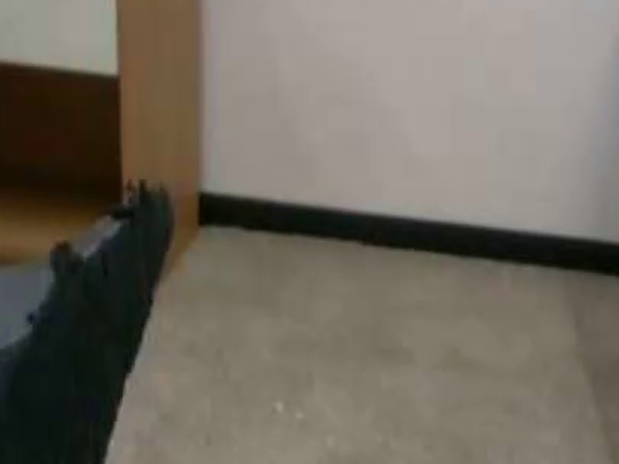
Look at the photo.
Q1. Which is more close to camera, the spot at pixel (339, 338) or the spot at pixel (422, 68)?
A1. The spot at pixel (339, 338)

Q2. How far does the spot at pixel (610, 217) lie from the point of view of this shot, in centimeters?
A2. 131.4 centimetres

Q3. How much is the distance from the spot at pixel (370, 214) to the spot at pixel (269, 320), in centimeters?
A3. 31.6 centimetres

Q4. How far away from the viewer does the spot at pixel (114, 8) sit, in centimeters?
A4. 103.9 centimetres

